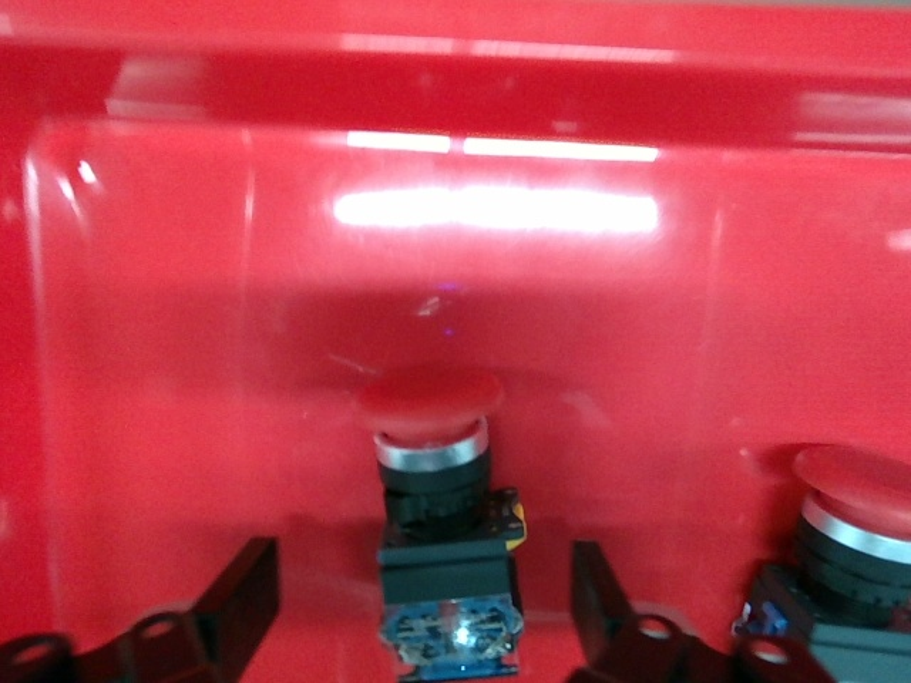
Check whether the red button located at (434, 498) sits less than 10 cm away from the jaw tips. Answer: yes
